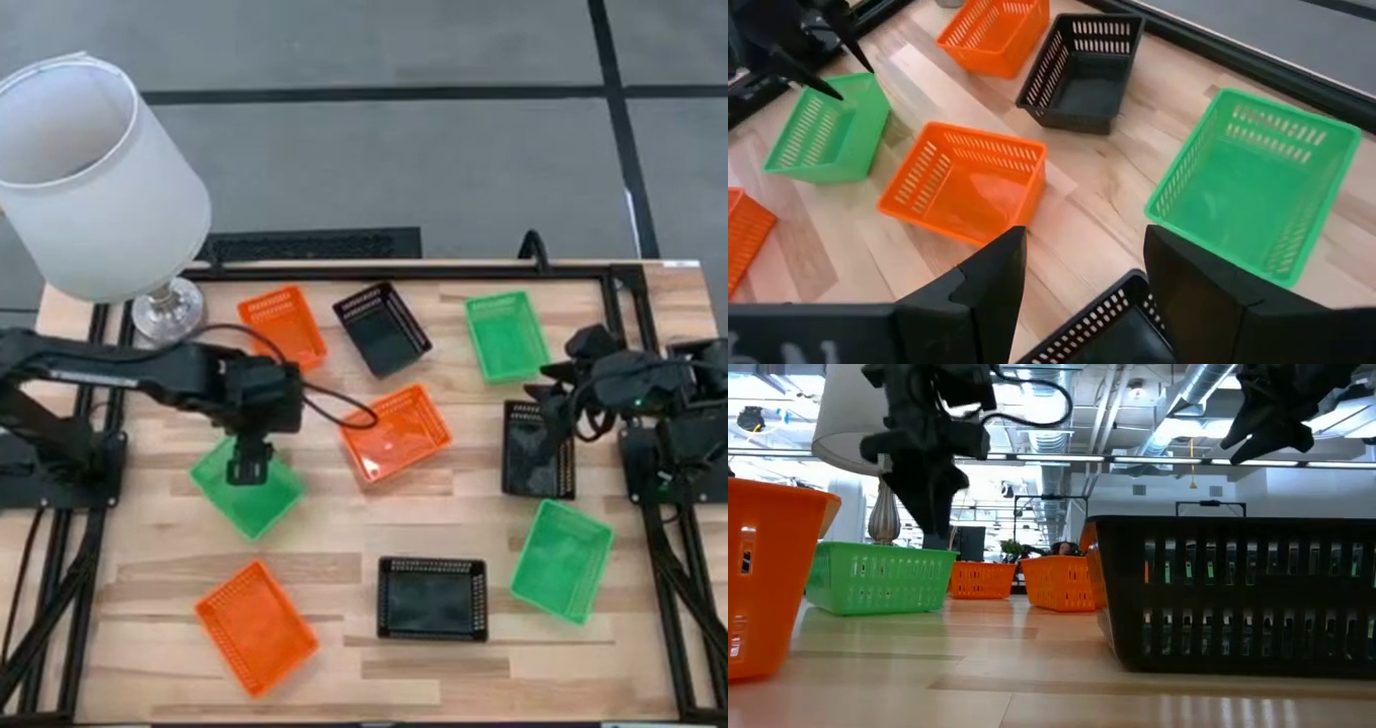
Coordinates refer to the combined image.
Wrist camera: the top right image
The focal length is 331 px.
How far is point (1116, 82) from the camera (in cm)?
41.4
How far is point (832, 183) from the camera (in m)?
0.443
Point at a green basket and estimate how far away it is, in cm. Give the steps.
Position in the image: (828, 134)
Endpoints: (791, 113), (878, 144)
Size in pixels = √((878 - 791)² + (144 - 113)²) = 92 px
Real size ≈ 13.0 cm
Depth = focal length × real size / size in pixels = 331 × 13.0 / 92 = 46.8 cm
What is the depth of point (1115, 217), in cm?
33.3
